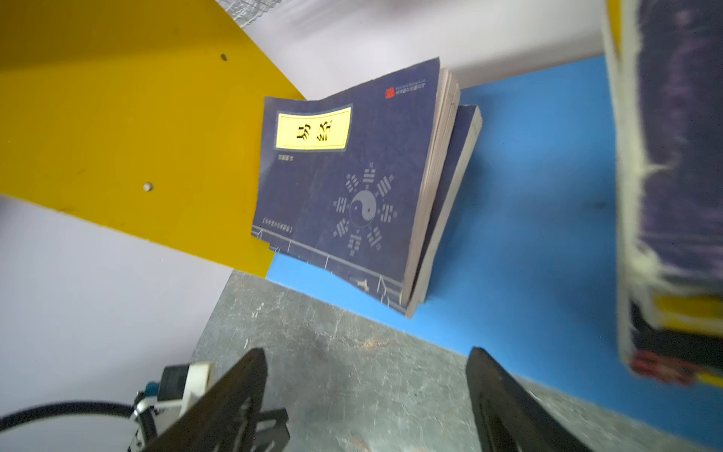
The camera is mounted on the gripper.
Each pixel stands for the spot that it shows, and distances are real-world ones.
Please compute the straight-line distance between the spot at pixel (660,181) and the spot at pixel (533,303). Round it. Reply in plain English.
Taking depth into account, the spot at pixel (660,181) and the spot at pixel (533,303) are 9 cm apart.
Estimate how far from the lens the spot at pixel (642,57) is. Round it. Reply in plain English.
Relative to the camera, the spot at pixel (642,57) sits at a depth of 7 cm.
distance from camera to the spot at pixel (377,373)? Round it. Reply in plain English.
The spot at pixel (377,373) has a depth from the camera of 32 cm.
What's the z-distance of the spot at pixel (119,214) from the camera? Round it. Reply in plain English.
The camera is separated from the spot at pixel (119,214) by 19 cm.
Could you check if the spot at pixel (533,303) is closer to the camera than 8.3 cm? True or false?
false
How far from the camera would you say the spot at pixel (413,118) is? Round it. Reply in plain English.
The spot at pixel (413,118) lies at roughly 16 cm from the camera.
